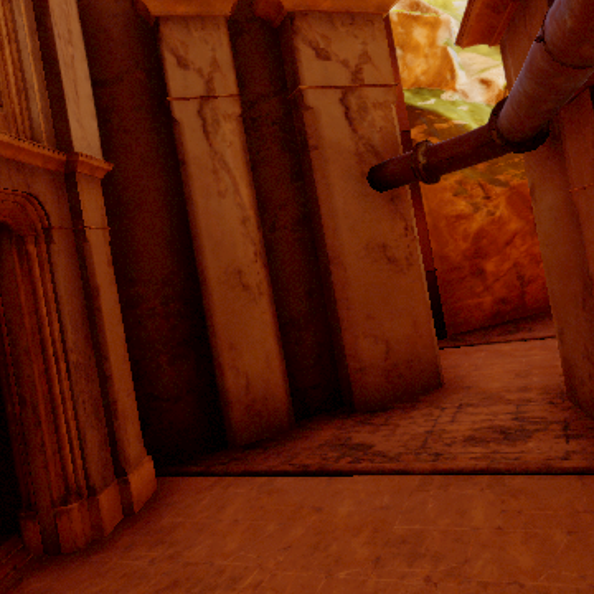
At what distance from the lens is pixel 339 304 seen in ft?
30.6

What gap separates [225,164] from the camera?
8.80m

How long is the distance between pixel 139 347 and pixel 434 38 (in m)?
14.8

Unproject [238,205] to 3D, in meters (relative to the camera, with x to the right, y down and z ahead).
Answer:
(-0.97, -1.58, 8.87)

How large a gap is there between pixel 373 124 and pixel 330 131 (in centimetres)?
90

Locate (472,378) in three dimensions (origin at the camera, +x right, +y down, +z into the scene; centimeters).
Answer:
(338, 152, 1009)

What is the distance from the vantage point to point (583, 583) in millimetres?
4116

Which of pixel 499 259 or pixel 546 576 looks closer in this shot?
pixel 546 576

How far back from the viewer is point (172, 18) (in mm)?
8501

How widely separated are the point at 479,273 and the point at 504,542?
1093cm

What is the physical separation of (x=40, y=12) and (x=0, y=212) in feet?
9.15

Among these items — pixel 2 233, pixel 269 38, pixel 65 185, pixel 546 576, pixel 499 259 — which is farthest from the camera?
pixel 499 259

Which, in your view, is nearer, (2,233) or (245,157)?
(2,233)

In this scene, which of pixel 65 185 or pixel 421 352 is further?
pixel 421 352

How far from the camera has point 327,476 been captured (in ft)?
23.2

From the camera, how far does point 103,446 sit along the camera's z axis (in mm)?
6995

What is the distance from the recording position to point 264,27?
9362mm

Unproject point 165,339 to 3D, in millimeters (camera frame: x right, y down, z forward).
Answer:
(-2116, 635, 8914)

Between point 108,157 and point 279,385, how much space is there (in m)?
4.67

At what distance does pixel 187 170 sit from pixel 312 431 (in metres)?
4.75

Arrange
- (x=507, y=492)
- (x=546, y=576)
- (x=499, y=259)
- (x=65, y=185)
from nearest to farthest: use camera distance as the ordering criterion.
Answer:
(x=546, y=576), (x=507, y=492), (x=65, y=185), (x=499, y=259)

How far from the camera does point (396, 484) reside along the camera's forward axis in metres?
6.42

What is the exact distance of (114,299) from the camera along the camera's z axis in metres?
7.49
